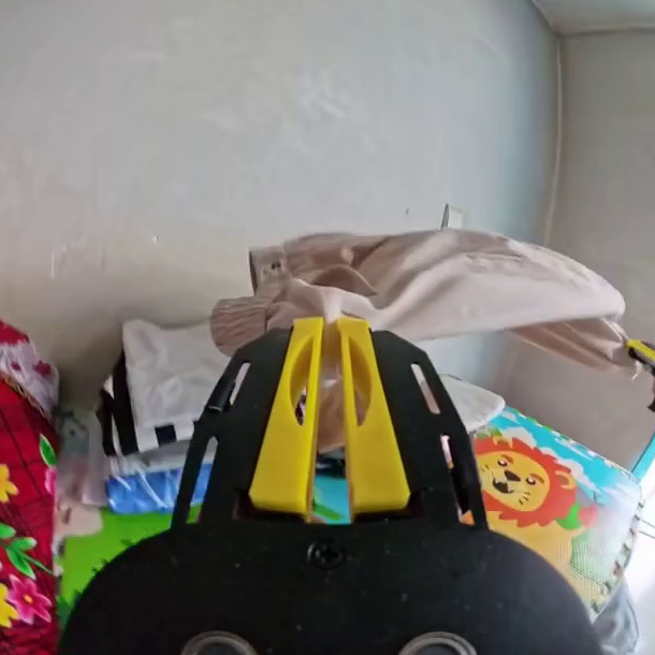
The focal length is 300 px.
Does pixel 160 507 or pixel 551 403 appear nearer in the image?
pixel 160 507

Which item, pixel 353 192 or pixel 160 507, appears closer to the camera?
pixel 160 507

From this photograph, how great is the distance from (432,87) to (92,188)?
1314mm

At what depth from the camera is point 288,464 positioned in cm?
6.9

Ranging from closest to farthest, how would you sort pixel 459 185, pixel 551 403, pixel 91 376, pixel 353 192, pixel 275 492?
pixel 275 492, pixel 91 376, pixel 353 192, pixel 459 185, pixel 551 403

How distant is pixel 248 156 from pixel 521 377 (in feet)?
7.87

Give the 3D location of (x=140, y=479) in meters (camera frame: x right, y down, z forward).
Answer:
(-0.387, 0.315, 0.511)

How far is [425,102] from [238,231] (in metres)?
0.95

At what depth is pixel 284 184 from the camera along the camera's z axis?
86.8 cm

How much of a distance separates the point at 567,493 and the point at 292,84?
5.113 feet

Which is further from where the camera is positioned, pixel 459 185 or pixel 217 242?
pixel 459 185

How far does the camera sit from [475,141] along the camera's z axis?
3.955 feet

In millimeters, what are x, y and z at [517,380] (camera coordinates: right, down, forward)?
(1528, 441, 2141)

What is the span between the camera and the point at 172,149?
0.67 meters

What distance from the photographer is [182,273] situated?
801 millimetres

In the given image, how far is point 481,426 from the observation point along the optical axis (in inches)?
43.05

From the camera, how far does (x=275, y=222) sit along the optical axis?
89.6 centimetres

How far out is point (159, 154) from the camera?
66.0 centimetres

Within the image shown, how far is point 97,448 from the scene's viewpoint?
61.0 centimetres

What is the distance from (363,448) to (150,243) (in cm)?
86.1

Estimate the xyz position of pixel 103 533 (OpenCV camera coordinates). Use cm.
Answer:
(-44.6, 41.2, 42.1)

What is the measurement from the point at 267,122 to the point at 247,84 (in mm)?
138

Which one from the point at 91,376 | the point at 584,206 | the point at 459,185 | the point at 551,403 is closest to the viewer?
the point at 91,376
